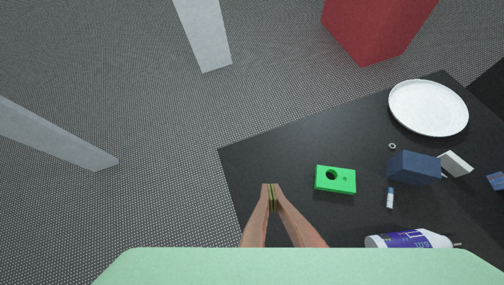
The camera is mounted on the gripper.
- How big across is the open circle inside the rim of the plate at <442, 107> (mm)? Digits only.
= 169
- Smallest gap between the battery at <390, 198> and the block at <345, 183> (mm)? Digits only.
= 65
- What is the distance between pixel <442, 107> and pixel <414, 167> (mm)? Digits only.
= 247
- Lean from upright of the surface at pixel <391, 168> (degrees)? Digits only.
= 0
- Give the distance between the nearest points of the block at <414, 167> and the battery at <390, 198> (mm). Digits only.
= 22
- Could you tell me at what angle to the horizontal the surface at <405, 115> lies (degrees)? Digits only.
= 0
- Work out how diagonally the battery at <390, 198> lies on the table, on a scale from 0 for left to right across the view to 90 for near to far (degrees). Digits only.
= 69
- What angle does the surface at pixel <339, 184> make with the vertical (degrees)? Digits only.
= 90
